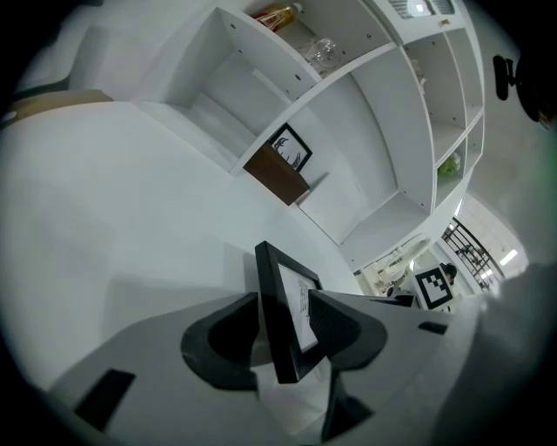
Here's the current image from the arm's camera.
<question>Where along the depth axis is the point at (x=327, y=245), counting from the camera, in inches?</question>
<answer>22in</answer>
<question>Where along the depth axis is the point at (x=400, y=212), counting from the camera, in inches?</question>
<answer>22in</answer>
<question>Where along the depth axis is the point at (x=291, y=158), counting from the camera, in inches?</question>
<answer>17in</answer>
<question>Where along the depth axis is the point at (x=265, y=260), counting from the camera, in inches?</question>
<answer>4in</answer>
